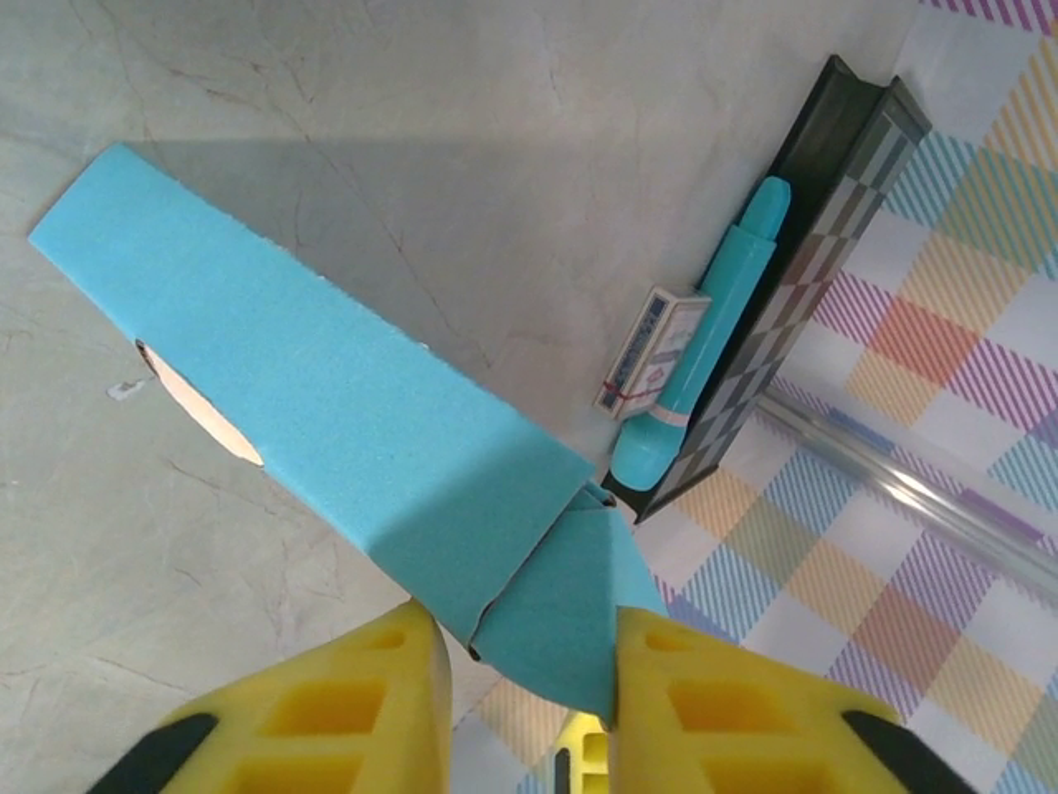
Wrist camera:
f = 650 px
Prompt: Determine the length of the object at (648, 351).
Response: 8.7 cm

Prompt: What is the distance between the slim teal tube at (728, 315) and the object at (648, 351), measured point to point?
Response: 7.6 cm

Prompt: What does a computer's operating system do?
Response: It manages the computer's hardware and lets other programs run.

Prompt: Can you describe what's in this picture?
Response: Yellow gripper fingers are at a long blue cardboard piece on a grey surface, near a teal marker-like tube, a small box and a dark checkered object, with colourful checked fabric or paper beside them.

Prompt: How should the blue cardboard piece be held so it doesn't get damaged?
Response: Gently, without crushing or bending it.

